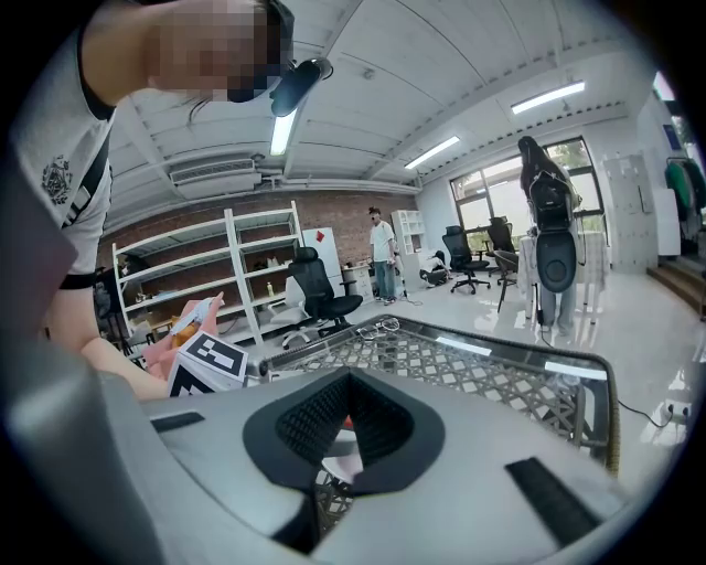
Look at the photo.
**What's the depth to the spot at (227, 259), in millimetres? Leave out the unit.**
2227

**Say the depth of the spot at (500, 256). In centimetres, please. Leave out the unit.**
133.2

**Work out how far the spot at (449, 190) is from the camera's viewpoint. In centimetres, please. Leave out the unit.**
336.8

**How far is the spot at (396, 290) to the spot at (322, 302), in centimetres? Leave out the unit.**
146.9

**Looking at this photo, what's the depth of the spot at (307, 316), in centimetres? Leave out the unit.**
173.5

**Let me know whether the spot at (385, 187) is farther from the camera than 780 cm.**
No

